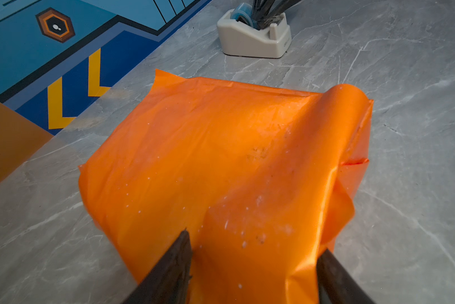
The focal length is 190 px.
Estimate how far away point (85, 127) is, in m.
0.321
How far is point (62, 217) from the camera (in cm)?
22.4
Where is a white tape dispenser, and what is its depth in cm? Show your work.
Location: (247, 41)
Endpoints: (216, 27), (290, 33)
Apparent size = sqrt((290 - 216)**2 + (33 - 27)**2) = 74 px
Physical size ~ 12.0 cm
Depth = focal length * physical size / apparent size = 190 * 12.0 / 74 = 30.8 cm
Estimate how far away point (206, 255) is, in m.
0.085
